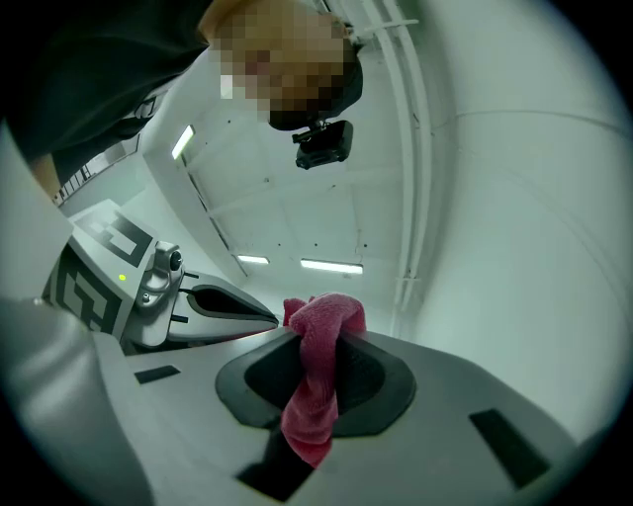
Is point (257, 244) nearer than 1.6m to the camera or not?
No.
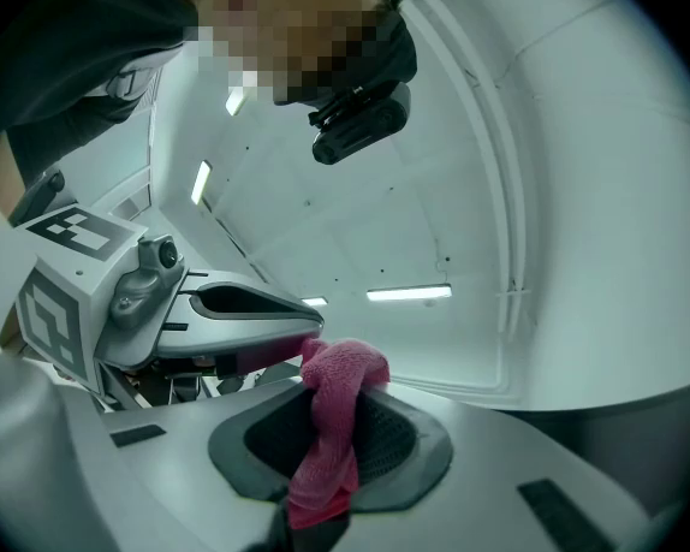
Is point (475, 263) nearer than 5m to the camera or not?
Yes.
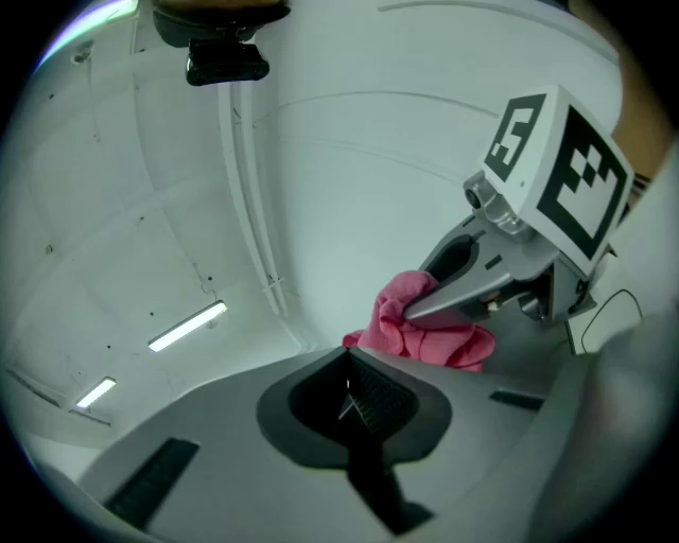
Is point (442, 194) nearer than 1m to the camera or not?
Yes.
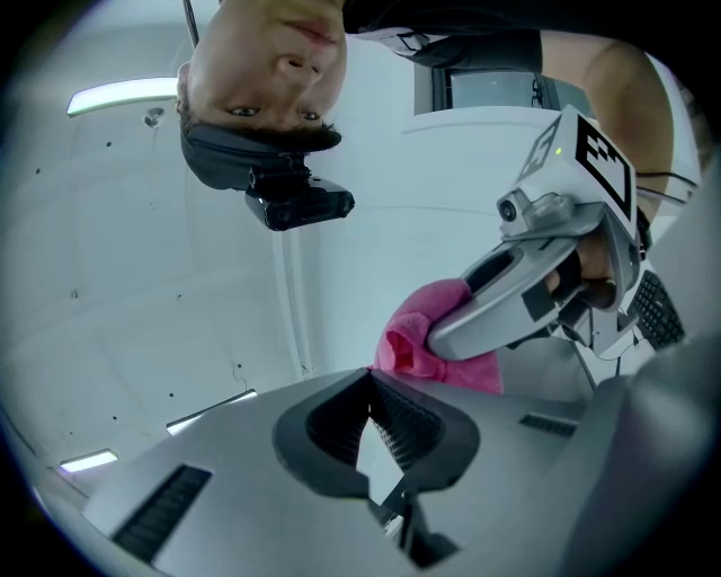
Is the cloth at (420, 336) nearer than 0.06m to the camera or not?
No.
